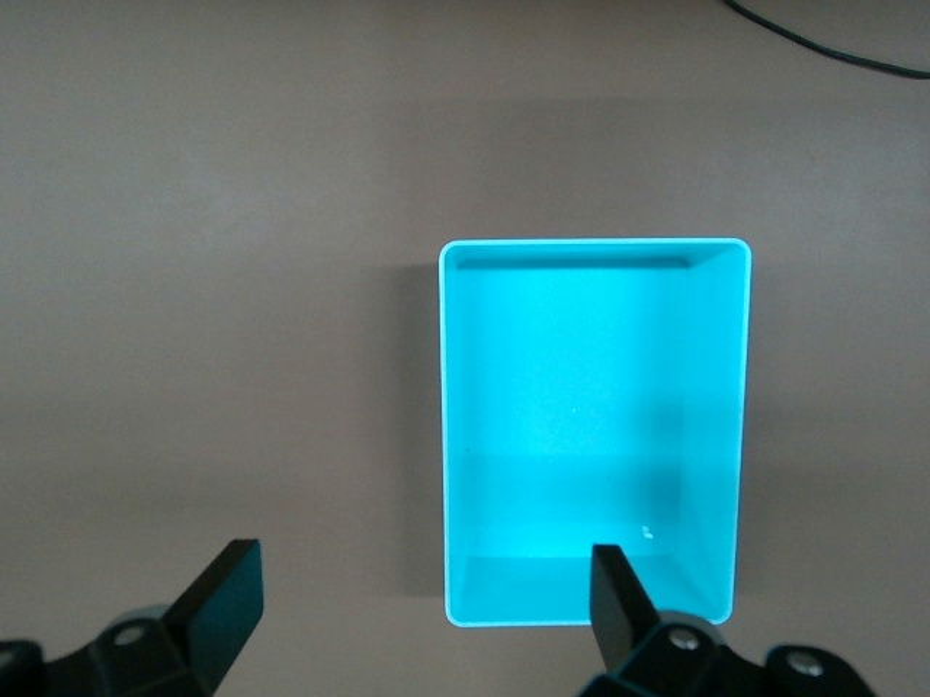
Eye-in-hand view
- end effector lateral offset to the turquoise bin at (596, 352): right: 14 centimetres
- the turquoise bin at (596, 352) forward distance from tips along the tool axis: 38 centimetres
